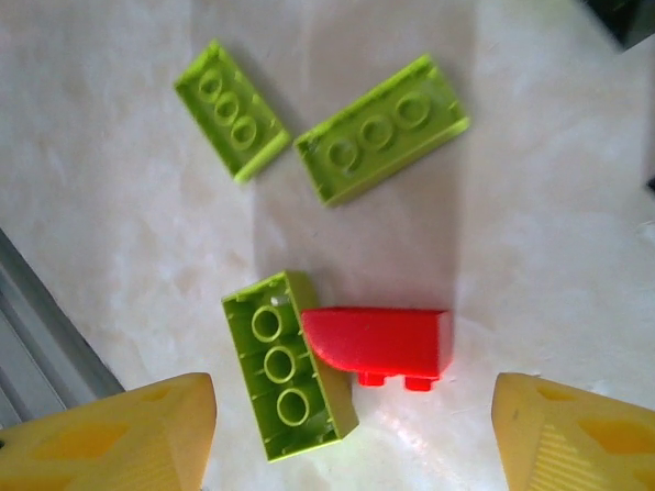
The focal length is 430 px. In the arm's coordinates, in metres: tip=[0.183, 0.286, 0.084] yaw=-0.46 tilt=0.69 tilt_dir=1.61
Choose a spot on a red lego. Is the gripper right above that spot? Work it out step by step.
Red lego: at (379, 341)
Going straight down, the gripper lands at: (406, 364)
Error right in the picture ≈ -0.009 m
Error up in the picture ≈ 0.007 m
Picture right, in the arm's axes = (cos(yaw), sin(yaw)) = (cos(-0.46), sin(-0.46)) = (0.896, -0.444)
Picture up, in the arm's axes = (-sin(yaw), cos(yaw)) = (0.444, 0.896)
Move = error right · picture right + error up · picture up = -0.009 · (0.896, -0.444) + 0.007 · (0.444, 0.896) = (-0.005, 0.010) m
Target = tip + move = (0.183, 0.286) + (-0.005, 0.010) = (0.178, 0.296) m
Distance to move = √((-0.005)² + 0.010²) = 0.011 m
Lined up (within 0.02 m)? 0.011 < 0.02, so yes
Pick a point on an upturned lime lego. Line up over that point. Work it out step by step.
Upturned lime lego: at (288, 365)
Going straight down, the gripper lands at: (406, 364)
Error right in the picture ≈ -0.051 m
Error up in the picture ≈ -0.005 m
Picture right, in the arm's axes = (cos(yaw), sin(yaw)) = (cos(-0.46), sin(-0.46)) = (0.896, -0.444)
Picture up, in the arm's axes = (-sin(yaw), cos(yaw)) = (0.444, 0.896)
Move = error right · picture right + error up · picture up = -0.051 · (0.896, -0.444) + (-0.005) · (0.444, 0.896) = (-0.048, 0.018) m
Target = tip + move = (0.183, 0.286) + (-0.048, 0.018) = (0.135, 0.304) m
Distance to move = √((-0.048)² + 0.018²) = 0.051 m
Lined up before the move (within 0.02 m)? 0.051 ≥ 0.02, so no
